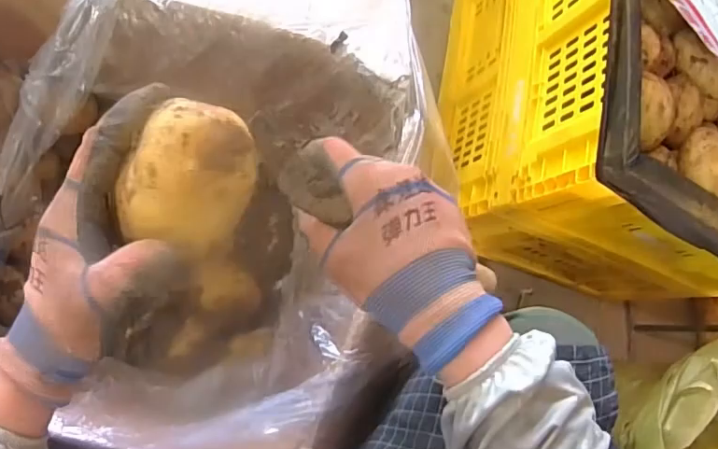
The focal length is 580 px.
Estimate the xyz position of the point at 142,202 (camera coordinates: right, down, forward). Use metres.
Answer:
(-0.107, -0.011, 0.273)

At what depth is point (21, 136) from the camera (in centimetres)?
48.4

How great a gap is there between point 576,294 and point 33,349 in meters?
0.86

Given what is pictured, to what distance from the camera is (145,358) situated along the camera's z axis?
635 mm

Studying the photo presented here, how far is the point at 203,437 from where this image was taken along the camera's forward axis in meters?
0.41

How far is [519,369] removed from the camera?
30.9 centimetres

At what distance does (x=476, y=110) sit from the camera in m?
0.78

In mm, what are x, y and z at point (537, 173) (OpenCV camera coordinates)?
(187, -53, 577)

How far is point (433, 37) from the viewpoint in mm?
928

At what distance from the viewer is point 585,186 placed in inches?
19.37

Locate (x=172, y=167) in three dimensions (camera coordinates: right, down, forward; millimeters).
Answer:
(-89, -28, 266)

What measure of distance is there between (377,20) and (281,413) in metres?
0.35

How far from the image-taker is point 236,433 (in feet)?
1.35

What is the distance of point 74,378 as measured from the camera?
265mm
